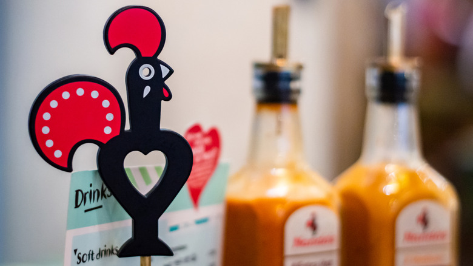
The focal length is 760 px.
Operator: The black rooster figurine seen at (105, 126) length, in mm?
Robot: About 138 millimetres, I think.
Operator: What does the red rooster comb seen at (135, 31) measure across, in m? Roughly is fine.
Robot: 0.04 metres or so.
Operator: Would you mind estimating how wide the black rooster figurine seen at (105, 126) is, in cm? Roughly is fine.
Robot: Looks like 9 centimetres.
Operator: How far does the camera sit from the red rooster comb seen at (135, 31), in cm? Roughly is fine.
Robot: I'd estimate 44 centimetres.
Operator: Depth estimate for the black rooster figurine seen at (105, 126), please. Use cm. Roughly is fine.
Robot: Somewhere near 44 centimetres.
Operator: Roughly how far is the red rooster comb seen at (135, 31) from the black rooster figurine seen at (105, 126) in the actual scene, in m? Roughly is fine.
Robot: Approximately 0.06 metres.
